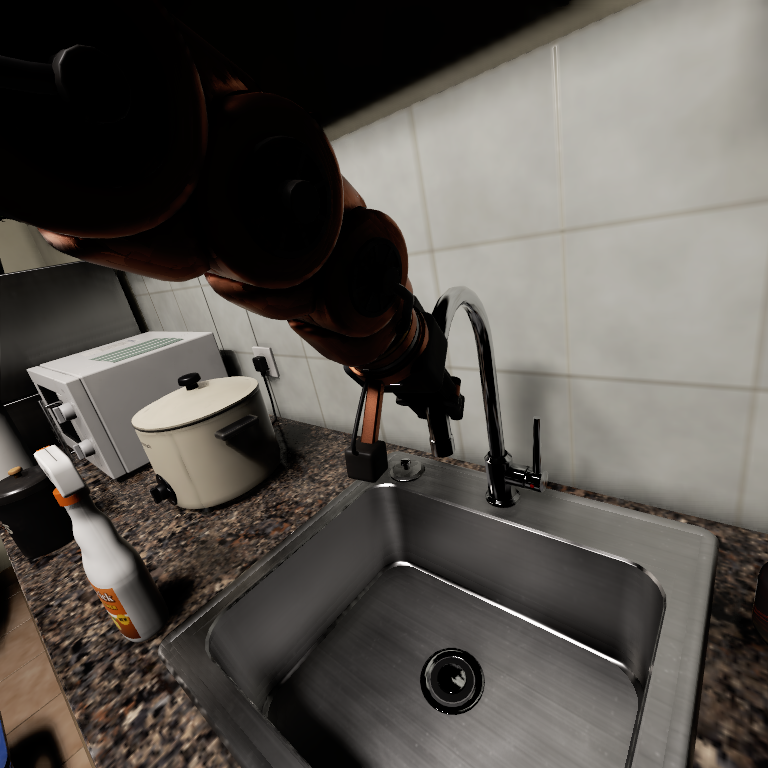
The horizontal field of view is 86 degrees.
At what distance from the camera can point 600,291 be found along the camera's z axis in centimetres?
51.9

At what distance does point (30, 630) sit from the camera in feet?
6.050

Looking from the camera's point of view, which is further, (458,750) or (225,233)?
(458,750)

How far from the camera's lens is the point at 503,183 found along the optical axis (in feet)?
1.777

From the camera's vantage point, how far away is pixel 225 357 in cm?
125.6

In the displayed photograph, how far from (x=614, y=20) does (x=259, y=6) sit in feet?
1.899

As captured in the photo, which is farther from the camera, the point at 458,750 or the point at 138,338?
the point at 138,338

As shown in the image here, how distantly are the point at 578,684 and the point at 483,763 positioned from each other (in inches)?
6.31

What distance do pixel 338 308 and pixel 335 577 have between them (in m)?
0.624

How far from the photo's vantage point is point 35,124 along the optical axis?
0.099 meters

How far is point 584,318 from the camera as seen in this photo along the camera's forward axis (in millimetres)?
544

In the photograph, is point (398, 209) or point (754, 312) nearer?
point (754, 312)

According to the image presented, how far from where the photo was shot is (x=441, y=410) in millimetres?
410

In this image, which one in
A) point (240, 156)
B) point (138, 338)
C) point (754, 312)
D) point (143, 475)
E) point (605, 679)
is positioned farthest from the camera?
point (138, 338)

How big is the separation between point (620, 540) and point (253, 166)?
1.962 ft

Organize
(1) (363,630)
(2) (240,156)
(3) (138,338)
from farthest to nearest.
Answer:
(3) (138,338)
(1) (363,630)
(2) (240,156)

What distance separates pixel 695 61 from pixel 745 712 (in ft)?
1.927

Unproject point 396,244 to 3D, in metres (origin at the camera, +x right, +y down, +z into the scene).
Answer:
(0.007, -0.078, 0.227)

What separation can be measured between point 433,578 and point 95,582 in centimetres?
52.3

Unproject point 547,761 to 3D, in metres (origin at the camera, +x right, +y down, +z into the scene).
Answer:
(0.191, 0.441, 0.477)

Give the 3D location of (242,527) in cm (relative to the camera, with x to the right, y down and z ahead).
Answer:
(-25.2, 25.5, 72.7)

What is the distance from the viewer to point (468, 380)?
2.315ft

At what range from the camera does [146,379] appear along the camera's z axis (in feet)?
3.299
